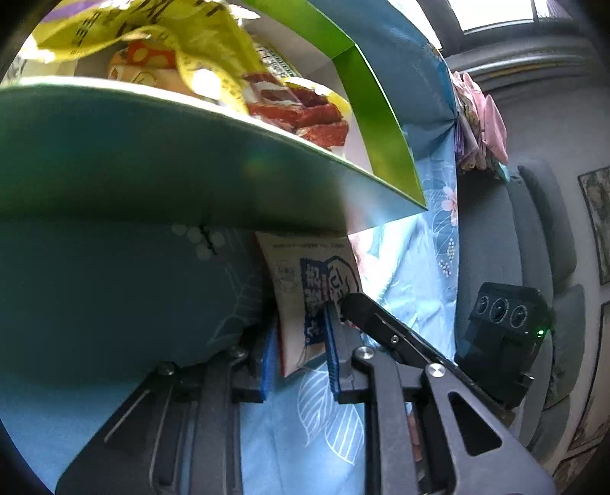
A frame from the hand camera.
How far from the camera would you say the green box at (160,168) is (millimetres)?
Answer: ~49 millimetres.
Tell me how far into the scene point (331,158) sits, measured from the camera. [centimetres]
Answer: ~6 centimetres.
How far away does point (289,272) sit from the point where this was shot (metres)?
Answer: ~0.12 metres.
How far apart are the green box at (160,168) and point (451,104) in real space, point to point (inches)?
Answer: ~28 inches.
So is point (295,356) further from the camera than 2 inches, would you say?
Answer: Yes.
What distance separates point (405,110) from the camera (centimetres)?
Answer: ~42 centimetres.
